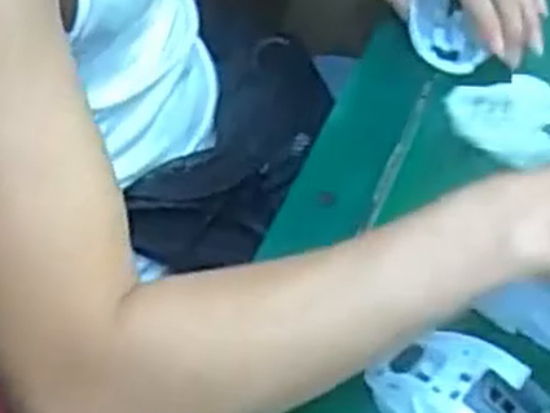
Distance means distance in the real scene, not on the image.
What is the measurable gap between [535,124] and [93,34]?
0.279 m

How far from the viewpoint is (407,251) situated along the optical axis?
1.607 feet

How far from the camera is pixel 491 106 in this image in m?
0.641

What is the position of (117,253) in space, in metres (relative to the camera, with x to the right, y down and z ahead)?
(-0.070, 0.021, 0.474)

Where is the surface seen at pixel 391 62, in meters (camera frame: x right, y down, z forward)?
(0.081, -0.100, 0.711)

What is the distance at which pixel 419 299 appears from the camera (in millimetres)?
494

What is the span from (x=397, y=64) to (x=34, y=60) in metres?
0.304

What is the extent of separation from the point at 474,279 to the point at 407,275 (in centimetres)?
3.4

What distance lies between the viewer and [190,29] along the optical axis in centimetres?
78.8

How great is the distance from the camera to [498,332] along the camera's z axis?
58.1 cm

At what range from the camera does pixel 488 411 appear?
1.719 ft

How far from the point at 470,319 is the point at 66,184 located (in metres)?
0.244

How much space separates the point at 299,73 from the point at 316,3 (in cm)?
19.6

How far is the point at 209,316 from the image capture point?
477 mm

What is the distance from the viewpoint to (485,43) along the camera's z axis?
0.681m

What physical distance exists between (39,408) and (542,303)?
0.274m

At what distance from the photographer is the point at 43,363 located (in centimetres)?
47.8

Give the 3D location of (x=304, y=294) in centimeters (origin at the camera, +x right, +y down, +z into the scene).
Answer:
(1.4, 4.1, 48.2)
